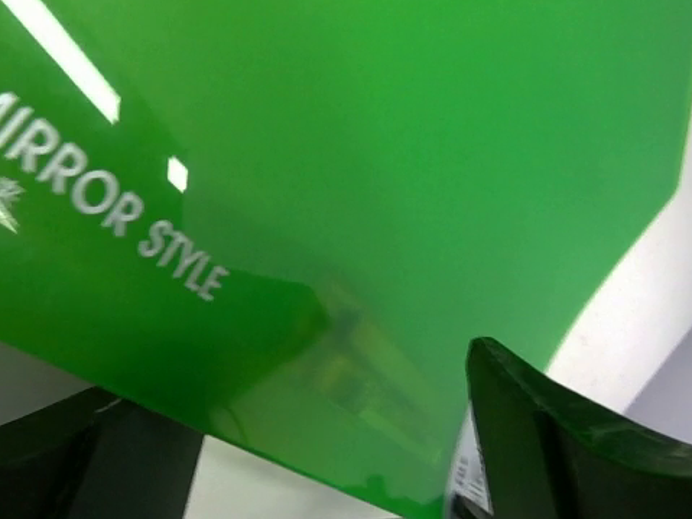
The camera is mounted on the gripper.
Operator: What's the depth to the point at [611, 362]?
a: 213.6 cm
b: 78.8 cm
c: 47.8 cm
d: 129.7 cm
Robot: c
Operator: What is the distance between the camera and the point at [460, 221]?
a: 18.7 cm
b: 33.4 cm
Robot: a
Operator: Hey, which is nearer the camera, the point at [461, 375] or the point at [126, 38]?
a: the point at [461, 375]
b: the point at [126, 38]
Robot: b
Operator: What's the camera depth reading for the point at [152, 138]?
a: 6.7 cm
b: 9.5 cm
Robot: b
Operator: Assess if the point at [234, 138] is at a larger distance from the camera than the point at [65, 412].
a: No
b: Yes
Robot: b
